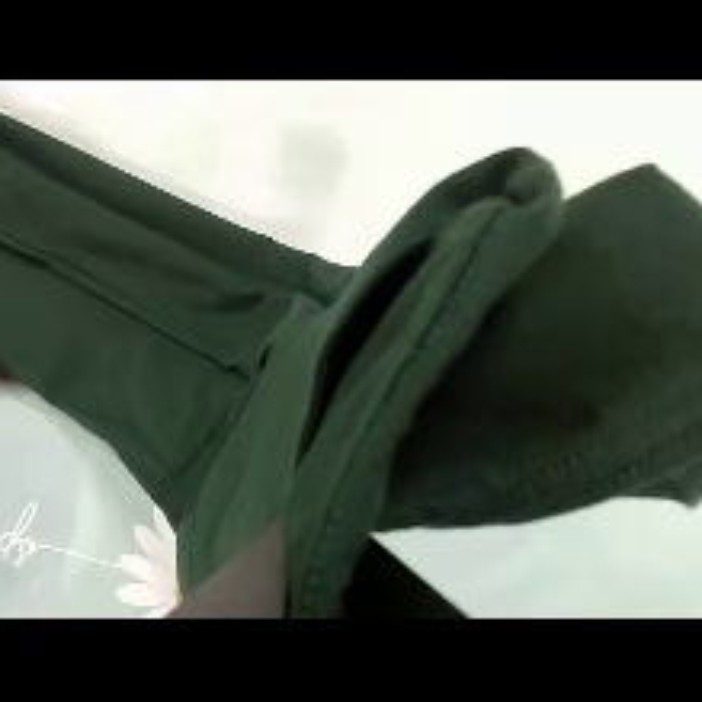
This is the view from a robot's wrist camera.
Tell me the distance from the viewpoint to point (43, 238). No need to be exact.
Answer: Somewhere near 49 cm.
Give me the range from the camera to point (81, 517). No need to be exact.
Answer: Roughly 47 cm.
Compute the depth of point (357, 158) in camera coordinates. No need to be exact.
Answer: 44 cm or so.
Compute the depth of point (152, 139) in camera coordinates. No need to be exact.
Answer: I'd estimate 48 cm.
